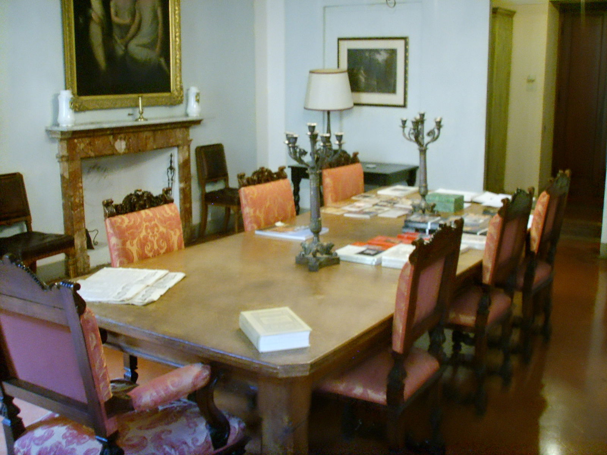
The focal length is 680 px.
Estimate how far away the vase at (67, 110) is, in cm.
547.7
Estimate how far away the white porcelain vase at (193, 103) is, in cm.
667.0
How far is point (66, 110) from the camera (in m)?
5.408
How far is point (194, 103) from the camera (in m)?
6.602
